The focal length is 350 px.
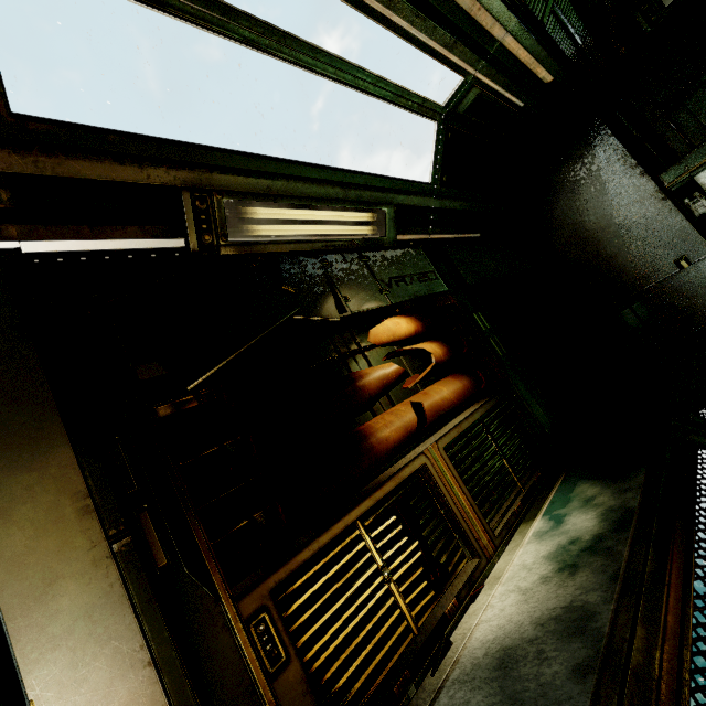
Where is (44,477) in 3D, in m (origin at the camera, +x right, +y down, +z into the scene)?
(-1.13, 0.46, 1.30)

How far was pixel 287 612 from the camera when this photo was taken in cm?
166

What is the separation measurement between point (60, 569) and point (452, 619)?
1.94m

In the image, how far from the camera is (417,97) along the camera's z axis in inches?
130

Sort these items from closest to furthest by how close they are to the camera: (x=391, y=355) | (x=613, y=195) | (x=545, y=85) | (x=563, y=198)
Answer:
(x=391, y=355), (x=545, y=85), (x=613, y=195), (x=563, y=198)

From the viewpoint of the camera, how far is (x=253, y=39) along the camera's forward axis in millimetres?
2156

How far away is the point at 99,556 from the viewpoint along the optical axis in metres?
1.27

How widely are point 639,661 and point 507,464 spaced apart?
1.71 metres

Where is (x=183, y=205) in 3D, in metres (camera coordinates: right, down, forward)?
(-1.00, -0.87, 2.08)

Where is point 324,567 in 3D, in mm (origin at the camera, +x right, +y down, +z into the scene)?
(-153, 1170, 1925)

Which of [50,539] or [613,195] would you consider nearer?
[50,539]

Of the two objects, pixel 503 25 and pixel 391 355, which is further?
pixel 503 25

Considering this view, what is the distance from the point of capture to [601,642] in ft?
4.79

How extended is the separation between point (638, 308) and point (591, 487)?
138 inches

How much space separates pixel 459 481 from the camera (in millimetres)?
2580

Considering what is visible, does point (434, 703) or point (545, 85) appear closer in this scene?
point (434, 703)

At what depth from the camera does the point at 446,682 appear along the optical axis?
5.57 feet

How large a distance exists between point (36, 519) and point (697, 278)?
296 inches

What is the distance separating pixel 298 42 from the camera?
91.7 inches

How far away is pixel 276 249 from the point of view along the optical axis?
2.59 metres

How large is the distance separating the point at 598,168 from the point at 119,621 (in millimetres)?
7568

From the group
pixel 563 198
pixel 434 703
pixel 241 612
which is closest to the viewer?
pixel 241 612

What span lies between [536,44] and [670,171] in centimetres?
325
